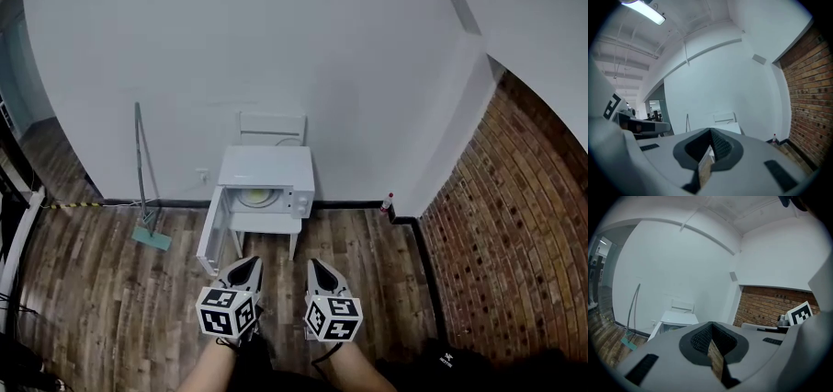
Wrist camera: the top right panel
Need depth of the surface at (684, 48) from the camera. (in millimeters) around 1125 millimeters
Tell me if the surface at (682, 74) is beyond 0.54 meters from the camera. yes
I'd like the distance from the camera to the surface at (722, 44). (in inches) around 34.4 inches
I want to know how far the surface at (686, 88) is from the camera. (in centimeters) around 113.4 centimeters
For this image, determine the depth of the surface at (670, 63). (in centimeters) around 127.7 centimeters
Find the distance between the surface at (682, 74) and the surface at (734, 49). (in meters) around 1.169 meters
